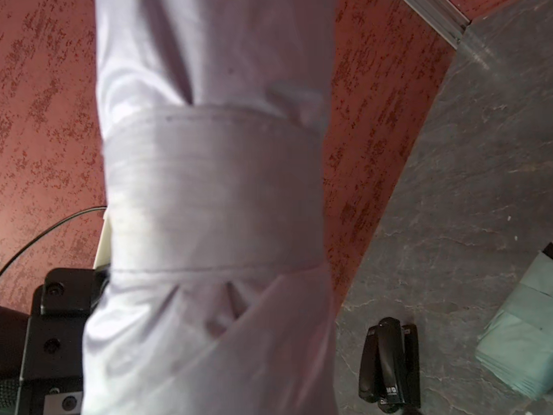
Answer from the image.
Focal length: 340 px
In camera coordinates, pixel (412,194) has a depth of 610 mm.
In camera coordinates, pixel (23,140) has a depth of 499 mm.
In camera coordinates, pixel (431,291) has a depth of 481 mm.
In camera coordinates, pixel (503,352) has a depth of 334 mm.
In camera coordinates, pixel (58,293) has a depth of 152 mm.
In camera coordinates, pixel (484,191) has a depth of 489 mm.
